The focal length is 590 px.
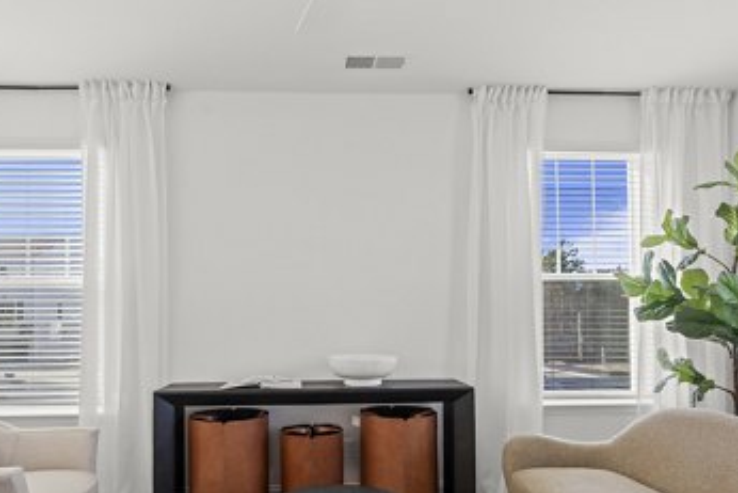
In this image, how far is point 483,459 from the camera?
12.4 ft

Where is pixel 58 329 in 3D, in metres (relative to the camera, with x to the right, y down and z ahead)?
(-2.06, 0.56, 3.74)

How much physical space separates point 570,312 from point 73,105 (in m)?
3.62

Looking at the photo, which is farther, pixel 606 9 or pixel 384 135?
pixel 384 135

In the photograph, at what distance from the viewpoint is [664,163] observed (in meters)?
4.12

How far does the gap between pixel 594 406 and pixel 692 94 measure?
2170 millimetres

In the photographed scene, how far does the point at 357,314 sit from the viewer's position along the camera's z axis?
3.88m

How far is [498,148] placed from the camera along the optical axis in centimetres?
401

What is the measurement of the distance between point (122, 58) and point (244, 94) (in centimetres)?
81

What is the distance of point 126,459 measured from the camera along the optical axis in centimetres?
345

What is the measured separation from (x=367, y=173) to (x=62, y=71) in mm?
1977

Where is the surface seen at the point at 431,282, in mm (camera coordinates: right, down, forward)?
(409, 257, 3951)

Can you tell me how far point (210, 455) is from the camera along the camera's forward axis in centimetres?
317

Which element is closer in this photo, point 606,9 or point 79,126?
point 606,9

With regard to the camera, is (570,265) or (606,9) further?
(570,265)

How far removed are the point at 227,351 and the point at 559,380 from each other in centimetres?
228

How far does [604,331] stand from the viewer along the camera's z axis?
4138 millimetres

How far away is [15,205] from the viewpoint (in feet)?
12.5

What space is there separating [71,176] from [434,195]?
2.42 meters

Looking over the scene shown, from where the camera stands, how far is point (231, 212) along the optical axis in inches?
153

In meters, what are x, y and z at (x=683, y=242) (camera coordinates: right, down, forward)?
(1.81, -0.01, 3.53)
